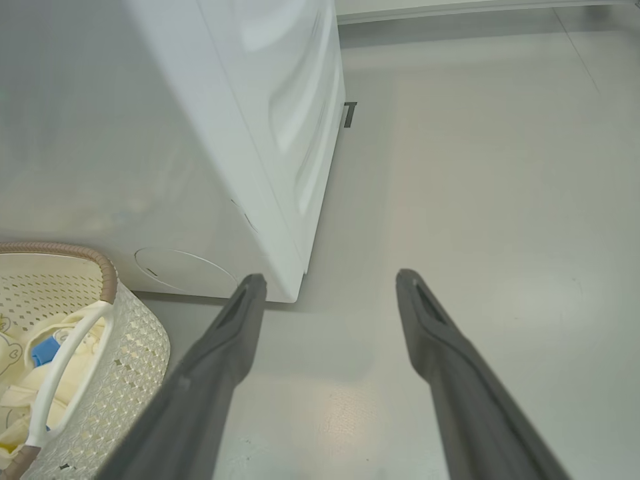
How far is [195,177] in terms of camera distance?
214 mm

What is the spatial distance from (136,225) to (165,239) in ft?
0.083

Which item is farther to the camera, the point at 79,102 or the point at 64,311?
the point at 64,311

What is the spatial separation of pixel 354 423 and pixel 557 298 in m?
0.248

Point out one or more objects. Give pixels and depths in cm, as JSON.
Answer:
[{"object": "white washing machine", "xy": [239, 100], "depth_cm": 23.1}, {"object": "basket", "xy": [133, 333], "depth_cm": 31.3}]

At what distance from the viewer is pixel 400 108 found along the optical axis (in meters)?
0.592

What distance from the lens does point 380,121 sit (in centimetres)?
57.9

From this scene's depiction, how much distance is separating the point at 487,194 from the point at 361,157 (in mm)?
198

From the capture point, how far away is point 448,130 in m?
0.532

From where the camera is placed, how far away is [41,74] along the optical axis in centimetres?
16.7

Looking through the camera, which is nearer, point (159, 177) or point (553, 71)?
point (159, 177)

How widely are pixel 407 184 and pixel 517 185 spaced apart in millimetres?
146

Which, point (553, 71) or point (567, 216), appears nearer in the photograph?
point (567, 216)

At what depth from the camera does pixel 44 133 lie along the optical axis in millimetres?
206

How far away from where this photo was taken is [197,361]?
7.4cm

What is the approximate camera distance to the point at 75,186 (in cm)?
24.7

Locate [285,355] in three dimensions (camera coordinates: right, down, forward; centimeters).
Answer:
(-3.7, 12.6, 36.5)

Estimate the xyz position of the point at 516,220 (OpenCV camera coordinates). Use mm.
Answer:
(247, -25, 408)
